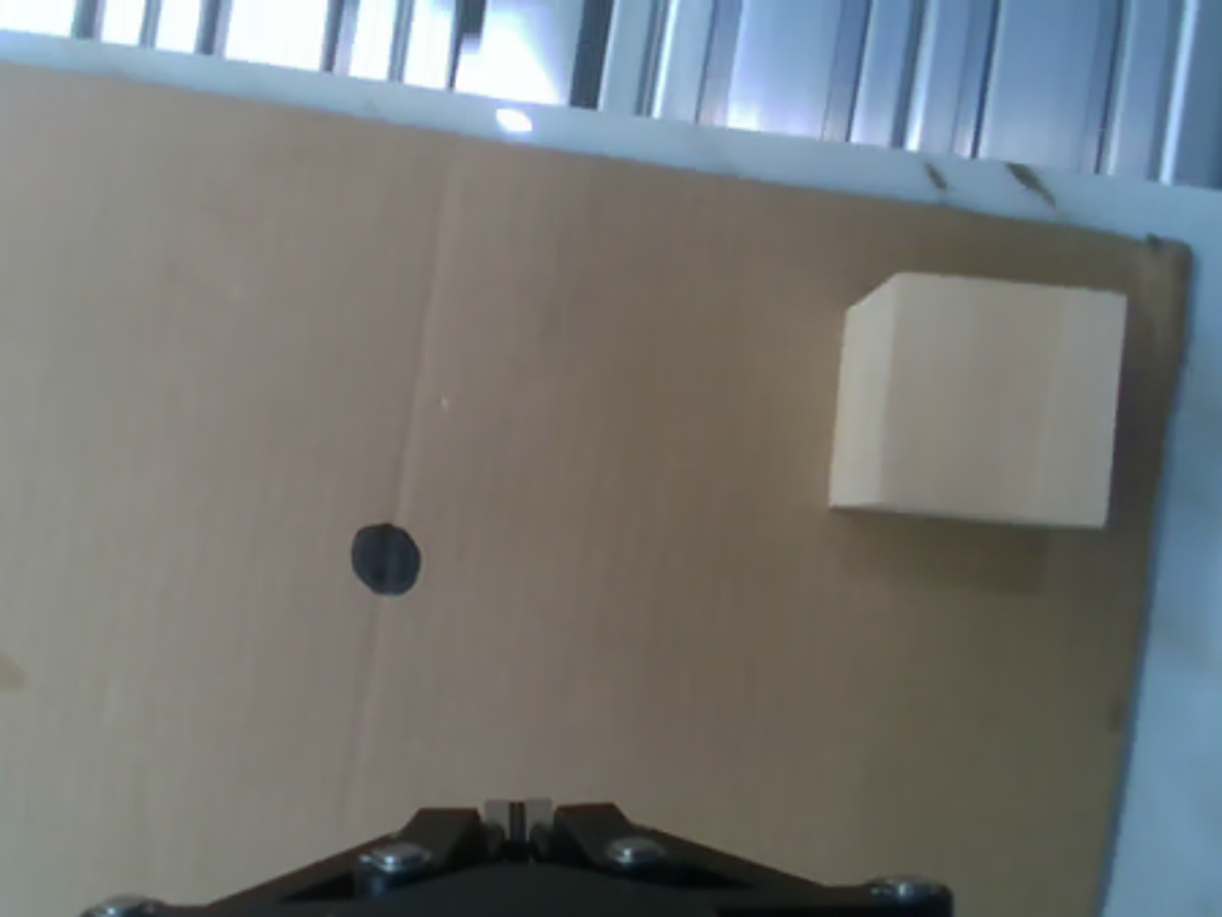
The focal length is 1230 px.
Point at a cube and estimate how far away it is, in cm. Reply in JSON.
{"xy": [980, 402], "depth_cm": 31.5}
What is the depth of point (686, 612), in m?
0.38
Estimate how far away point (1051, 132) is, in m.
0.38
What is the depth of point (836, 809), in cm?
37.4
